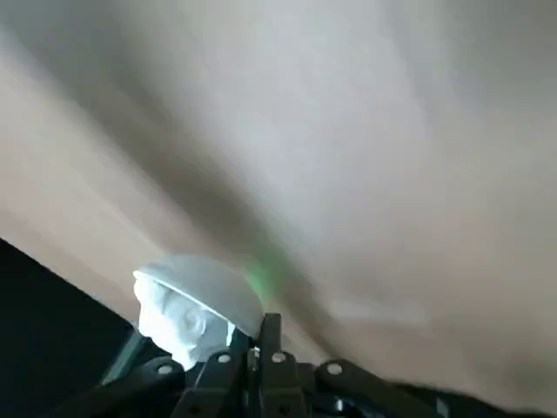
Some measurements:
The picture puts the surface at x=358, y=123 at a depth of 30.2 cm.
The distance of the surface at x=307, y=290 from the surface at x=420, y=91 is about 41.3 cm.
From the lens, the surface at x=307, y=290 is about 59.5 cm away.
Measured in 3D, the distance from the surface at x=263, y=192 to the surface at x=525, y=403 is 66.4 cm.
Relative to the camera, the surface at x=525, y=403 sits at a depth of 64.1 cm.
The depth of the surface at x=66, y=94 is 41.5 cm.
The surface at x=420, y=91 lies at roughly 26.1 cm from the camera.
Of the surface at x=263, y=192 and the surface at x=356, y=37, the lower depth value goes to the surface at x=356, y=37.
